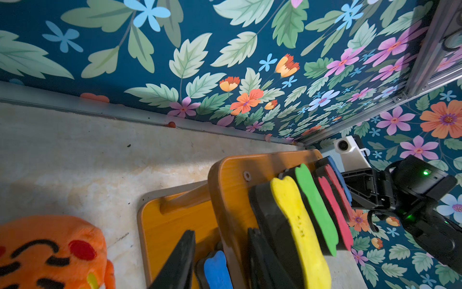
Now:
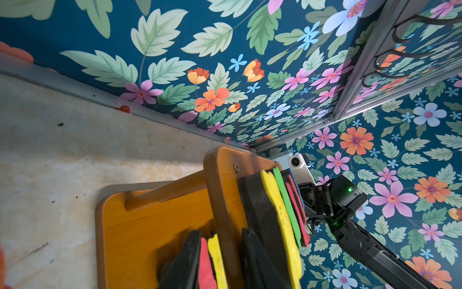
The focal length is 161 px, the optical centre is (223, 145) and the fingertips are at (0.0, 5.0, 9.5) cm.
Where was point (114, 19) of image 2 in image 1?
[155, 58]
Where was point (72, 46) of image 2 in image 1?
[131, 85]
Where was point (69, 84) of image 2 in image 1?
[132, 112]
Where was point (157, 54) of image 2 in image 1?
[192, 74]
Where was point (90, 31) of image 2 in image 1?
[141, 71]
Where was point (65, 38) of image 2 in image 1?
[126, 80]
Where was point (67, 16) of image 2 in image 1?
[126, 65]
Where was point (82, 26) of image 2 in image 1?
[135, 69]
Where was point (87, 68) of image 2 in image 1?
[142, 98]
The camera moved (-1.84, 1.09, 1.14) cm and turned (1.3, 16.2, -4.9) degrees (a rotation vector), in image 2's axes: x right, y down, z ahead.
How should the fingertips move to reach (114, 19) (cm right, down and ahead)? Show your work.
Match in image 1: (155, 58)
Lens distortion: small
Without the rotation = (155, 58) rotated by (-1.3, -16.2, 4.9) degrees = (103, 39)
Disparity in y = 39 - 19 = 20 px
Pixels from centre = 39 - 145 = -106 px
Depth = (focal length * move down - pixels from centre * move ahead) / disparity = (161 * 1.09 - (-106) * 1.14) / 20 = (175.49 - (-120.84)) / 20 = 296.33 / 20 = 14.8 cm
Right of the camera: about -10.1 cm
Down from the camera: about -10.9 cm
Offset = (right, down, depth) - fingertips = (-10.1, -10.9, 14.8) - (0.0, 5.0, 9.5) = (-10.1, -15.9, 5.3) cm
Between the fingers? no
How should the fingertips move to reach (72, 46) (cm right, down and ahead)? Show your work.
Match in image 1: (131, 85)
Lens distortion: small, but non-square pixels can throw off triangulation
Estimated depth: about 16.3 cm
Right of the camera: about -15.3 cm
Down from the camera: about -9.4 cm
Offset = (right, down, depth) - fingertips = (-15.3, -9.4, 16.3) - (0.0, 5.0, 9.5) = (-15.3, -14.4, 6.8) cm
Between the fingers? no
